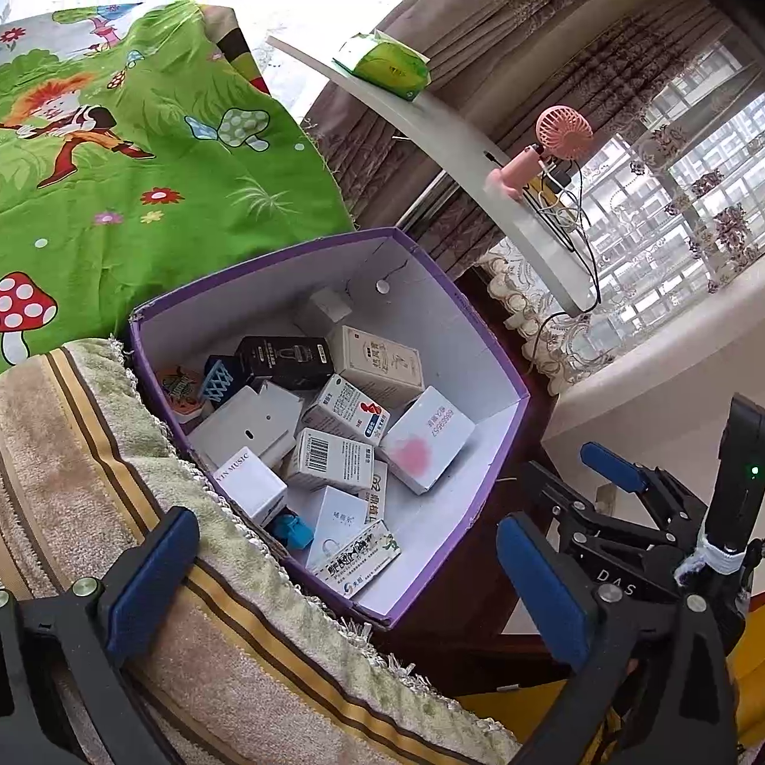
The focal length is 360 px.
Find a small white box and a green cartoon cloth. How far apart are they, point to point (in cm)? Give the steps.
Small white box: at (423, 442), depth ~ 33.9 cm
Green cartoon cloth: at (80, 163), depth ~ 19.8 cm
Offset in the image plane ~ 39.5 cm
Depth offset = 33.9 - 19.8 = 14.1 cm
Total distance = sqrt(offset in the image plane**2 + depth offset**2) = sqrt(39.5**2 + 14.1**2) = 41.9 cm
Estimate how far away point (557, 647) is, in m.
0.06
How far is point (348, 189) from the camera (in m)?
1.02
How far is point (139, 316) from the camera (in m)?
0.18
